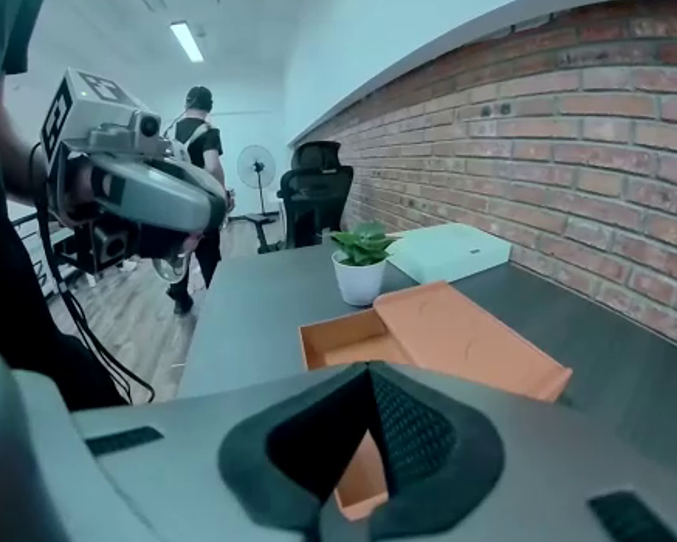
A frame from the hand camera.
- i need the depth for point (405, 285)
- 56cm
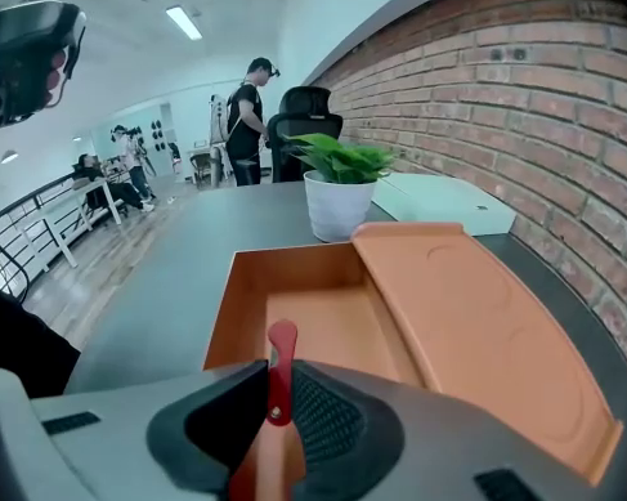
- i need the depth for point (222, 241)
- 32cm
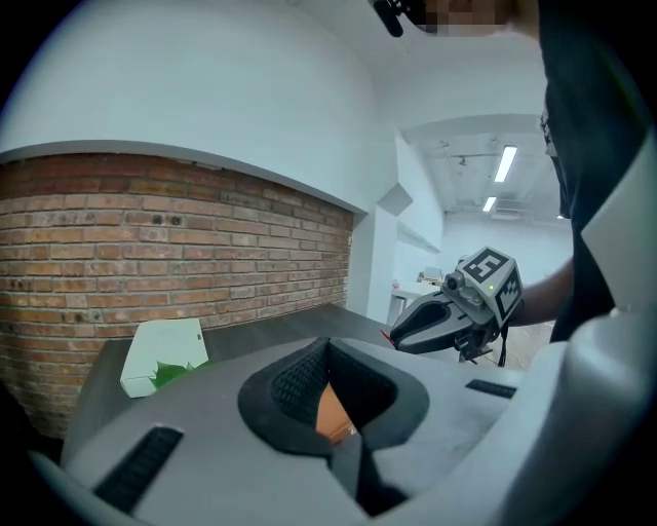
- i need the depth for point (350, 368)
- 8cm
